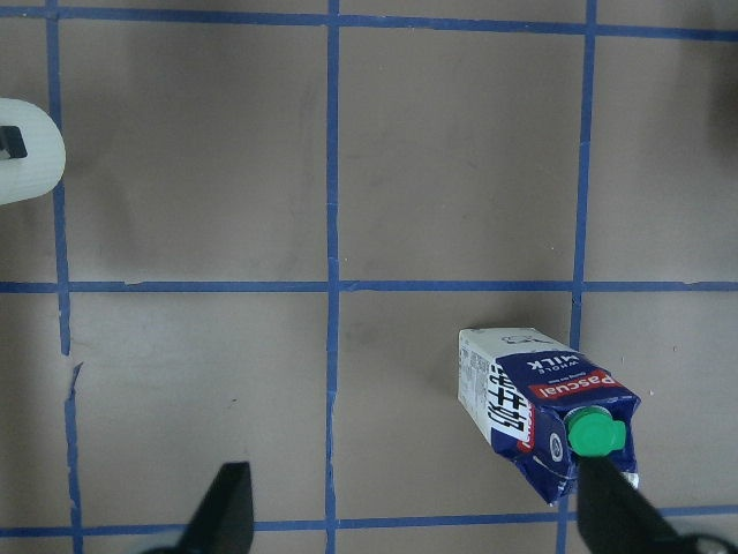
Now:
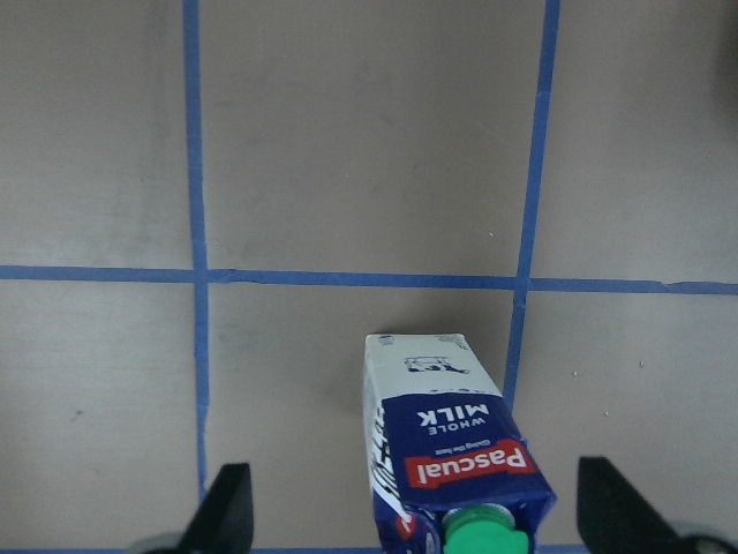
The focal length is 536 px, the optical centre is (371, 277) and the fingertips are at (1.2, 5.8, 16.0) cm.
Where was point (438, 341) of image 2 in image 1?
[519, 329]
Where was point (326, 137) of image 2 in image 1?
[428, 179]
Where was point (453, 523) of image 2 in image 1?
[573, 418]
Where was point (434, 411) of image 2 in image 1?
[538, 361]
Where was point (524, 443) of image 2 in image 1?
[609, 373]
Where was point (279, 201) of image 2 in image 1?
[393, 227]
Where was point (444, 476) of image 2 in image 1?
[559, 393]
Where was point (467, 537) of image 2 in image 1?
[584, 425]
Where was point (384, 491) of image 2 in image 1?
[503, 426]
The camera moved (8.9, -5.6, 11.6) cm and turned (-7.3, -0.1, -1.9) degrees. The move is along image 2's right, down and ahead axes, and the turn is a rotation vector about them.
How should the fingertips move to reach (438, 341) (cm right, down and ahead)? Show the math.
Same point in image 1: (519, 329)
Lens distortion: small
With the camera's turn undone = (519, 329) rotated by (7.3, 0.1, 1.9) degrees = (519, 265)
Parallax in x = 519 - 438 = 81 px
Pixels from centre = 519 - 371 = 148 px
Depth = (focal length × move right - pixels from centre × move ahead) / parallax = (536 × 8.9 - 148 × 11.6) / 81 = (4770.4 - 1716.8) / 81 = 3053.6 / 81 = 37.7 cm
Right of the camera = (x - centre x) × depth / focal length = (438 - 371) × 37.7 / 536 = 4.7 cm
Down from the camera = (y - centre y) × depth / focal length = (341 - 277) × 37.7 / 536 = 4.5 cm
From the fingertips = (right, down, depth) - fingertips = (4.7, 4.5, 37.7) - (1.2, 5.8, 16.0) = (3.5, -1.3, 21.7) cm
Between the fingers? no
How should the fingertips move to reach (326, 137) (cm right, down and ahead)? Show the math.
Same point in image 1: (428, 179)
Lens distortion: small
With the camera's turn undone = (428, 179) rotated by (7.3, 0.1, 1.9) degrees = (435, 108)
Parallax in x = 435 - 326 = 109 px
Pixels from centre = 435 - 371 = 64 px
Depth = (focal length × move right - pixels from centre × move ahead) / parallax = (536 × 8.9 - 64 × 11.6) / 109 = (4770.4 - 742.4) / 109 = 4028 / 109 = 37.0 cm
Right of the camera = (x - centre x) × depth / focal length = (326 - 371) × 37.0 / 536 = -3.1 cm
Down from the camera = (y - centre y) × depth / focal length = (137 - 277) × 37.0 / 536 = -9.7 cm
From the fingertips = (right, down, depth) - fingertips = (-3.1, -9.7, 37.0) - (1.2, 5.8, 16.0) = (-4.3, -15.5, 21.0) cm
Between the fingers? no
